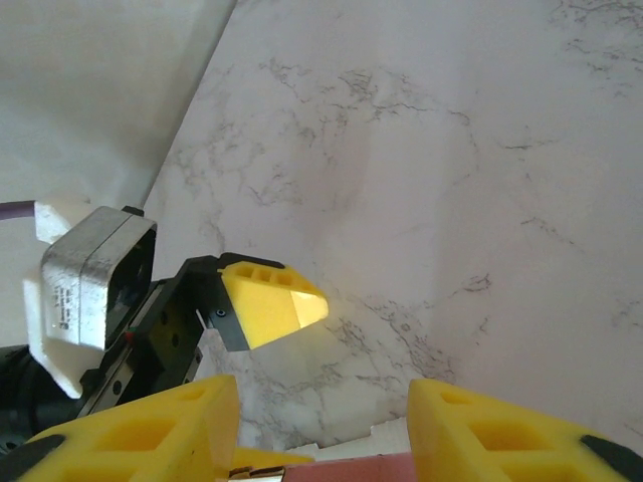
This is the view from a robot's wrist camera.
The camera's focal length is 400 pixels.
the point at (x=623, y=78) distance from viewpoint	17.0cm
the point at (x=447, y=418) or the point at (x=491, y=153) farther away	the point at (x=491, y=153)
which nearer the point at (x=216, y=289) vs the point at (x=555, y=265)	the point at (x=555, y=265)
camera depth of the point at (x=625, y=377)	14.3cm
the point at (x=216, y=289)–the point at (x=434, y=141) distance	15.3cm
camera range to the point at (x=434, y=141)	23.1cm
